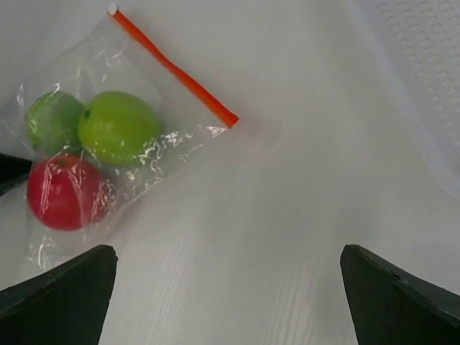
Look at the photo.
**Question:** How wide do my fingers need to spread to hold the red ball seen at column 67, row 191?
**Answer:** 7.7 cm

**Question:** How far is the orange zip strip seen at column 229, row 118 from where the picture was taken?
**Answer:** 40.4 cm

